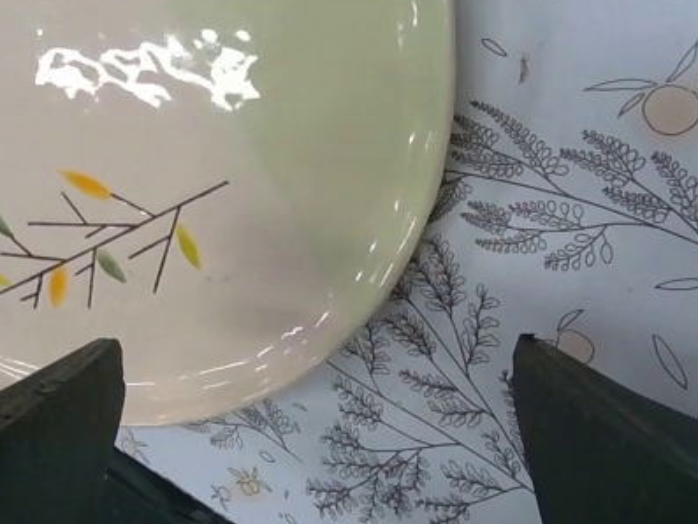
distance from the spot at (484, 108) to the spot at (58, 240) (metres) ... 0.124
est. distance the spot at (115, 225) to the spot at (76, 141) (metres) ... 0.025
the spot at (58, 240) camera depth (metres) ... 0.197
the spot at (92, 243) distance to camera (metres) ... 0.197
